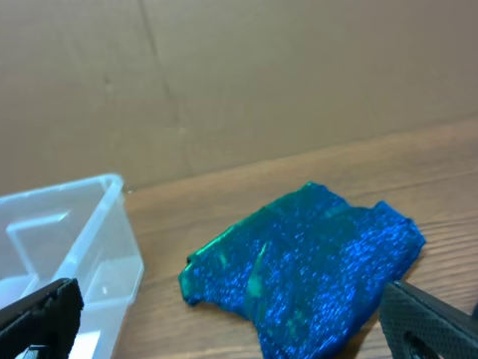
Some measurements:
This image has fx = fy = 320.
Question: you're the gripper. is the container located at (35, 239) less than 8 inches from your fingertips?
Answer: No

Question: you're the gripper. is the sparkly blue-green cloth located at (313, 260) less than 4 inches from your fingertips?
Answer: No

